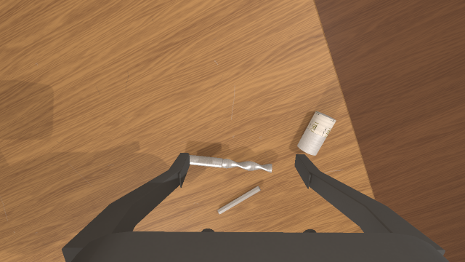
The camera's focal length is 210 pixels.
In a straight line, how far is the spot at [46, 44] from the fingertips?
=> 27.5 cm
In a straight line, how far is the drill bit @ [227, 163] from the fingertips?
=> 12.5 cm
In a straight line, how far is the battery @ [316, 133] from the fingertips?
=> 13.0 cm
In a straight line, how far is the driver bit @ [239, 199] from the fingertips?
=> 16.3 cm
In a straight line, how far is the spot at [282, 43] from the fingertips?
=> 15.6 cm
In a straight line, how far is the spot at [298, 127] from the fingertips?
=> 14.1 cm
